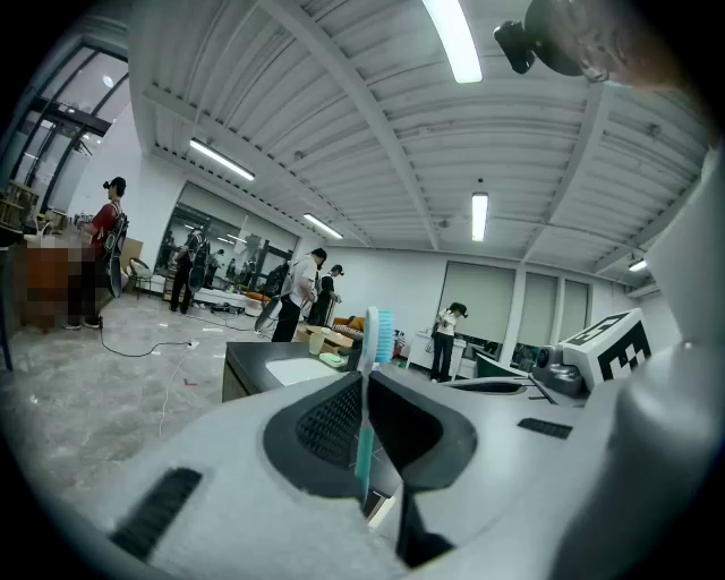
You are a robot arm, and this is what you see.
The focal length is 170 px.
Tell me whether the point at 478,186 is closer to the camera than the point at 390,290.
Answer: yes
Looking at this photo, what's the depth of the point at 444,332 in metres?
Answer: 2.82 meters
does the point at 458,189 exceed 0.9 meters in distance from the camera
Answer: yes
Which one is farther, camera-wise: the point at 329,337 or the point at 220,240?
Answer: the point at 220,240
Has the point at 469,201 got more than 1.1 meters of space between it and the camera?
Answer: yes
